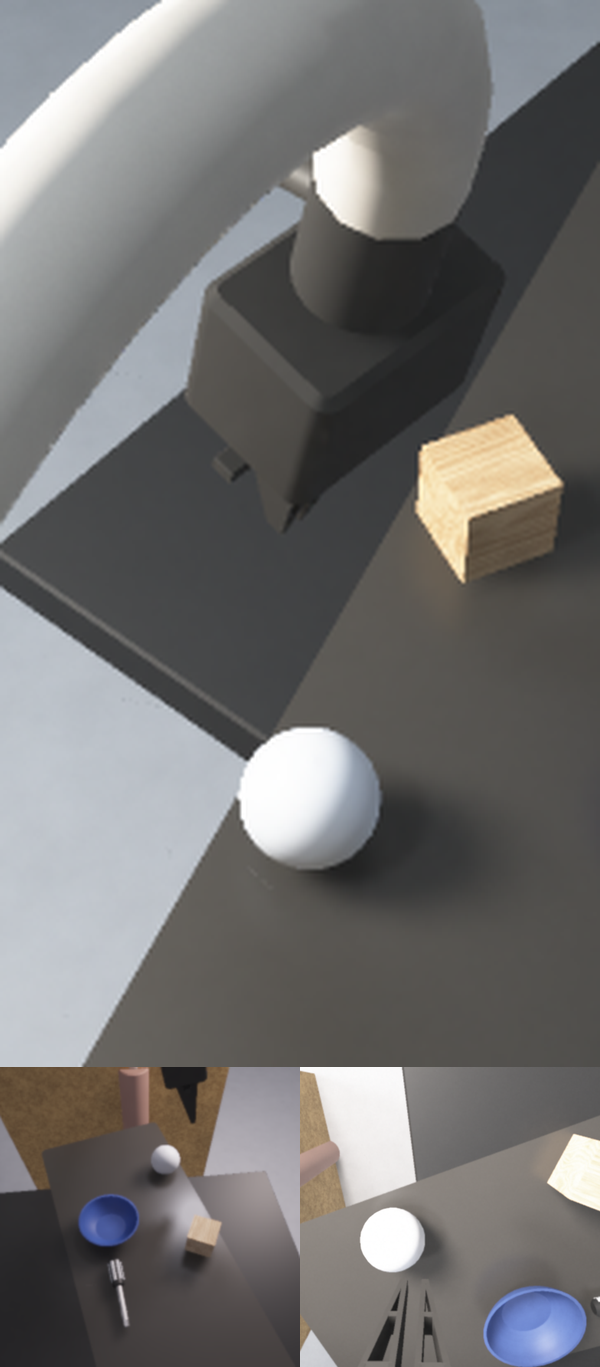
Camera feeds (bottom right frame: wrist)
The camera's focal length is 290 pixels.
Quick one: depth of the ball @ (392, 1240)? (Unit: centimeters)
approx. 22.7 cm
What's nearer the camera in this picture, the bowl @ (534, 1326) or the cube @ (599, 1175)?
the cube
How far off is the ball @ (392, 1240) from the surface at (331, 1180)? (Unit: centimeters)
approx. 86.9 cm
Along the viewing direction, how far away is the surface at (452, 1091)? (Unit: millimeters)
approx. 238 mm
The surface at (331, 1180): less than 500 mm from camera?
no
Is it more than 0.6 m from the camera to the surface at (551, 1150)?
no
